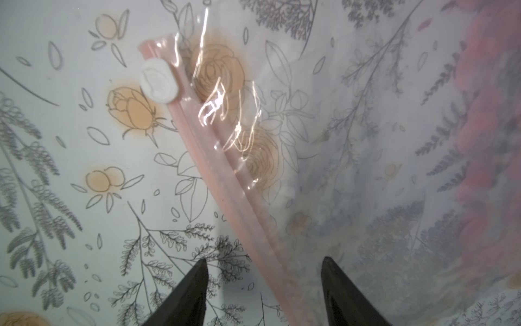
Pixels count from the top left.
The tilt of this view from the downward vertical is 20 deg.
